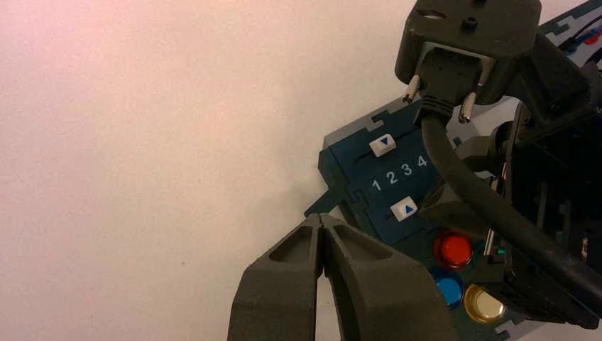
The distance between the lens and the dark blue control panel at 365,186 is 26.5 cm.
